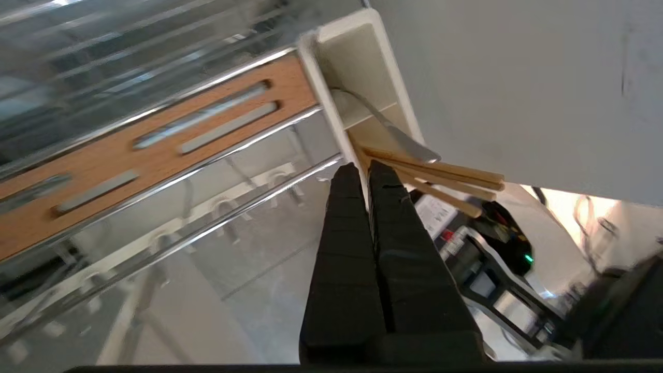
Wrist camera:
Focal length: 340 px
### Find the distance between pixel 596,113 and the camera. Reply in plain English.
Pixel 596,113 is at a depth of 193 mm.

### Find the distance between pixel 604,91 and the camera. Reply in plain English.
Pixel 604,91 is at a depth of 184 mm.

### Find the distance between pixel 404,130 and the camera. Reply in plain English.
Pixel 404,130 is at a depth of 309 mm.

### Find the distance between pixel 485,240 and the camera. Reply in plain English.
Pixel 485,240 is at a depth of 927 mm.

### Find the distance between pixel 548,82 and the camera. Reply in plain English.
Pixel 548,82 is at a depth of 209 mm.

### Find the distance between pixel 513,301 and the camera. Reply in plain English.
Pixel 513,301 is at a depth of 859 mm.

